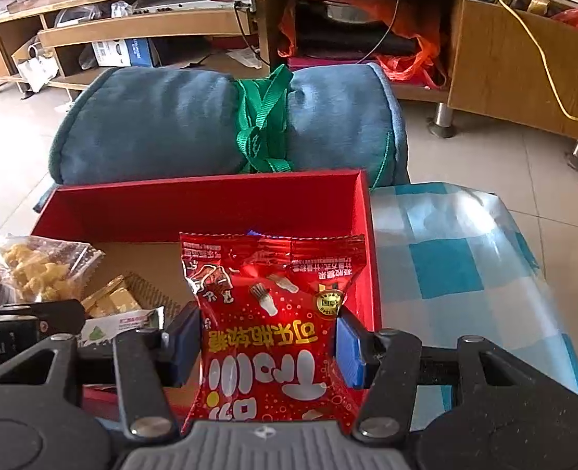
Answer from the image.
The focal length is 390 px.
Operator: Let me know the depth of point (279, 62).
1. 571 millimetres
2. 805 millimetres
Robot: 2.
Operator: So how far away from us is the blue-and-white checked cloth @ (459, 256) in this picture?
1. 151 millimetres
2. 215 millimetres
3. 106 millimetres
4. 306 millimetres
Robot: 4.
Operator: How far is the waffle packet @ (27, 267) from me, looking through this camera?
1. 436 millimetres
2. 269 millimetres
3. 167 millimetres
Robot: 3.
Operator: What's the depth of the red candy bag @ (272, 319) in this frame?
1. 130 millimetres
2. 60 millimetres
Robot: 1.
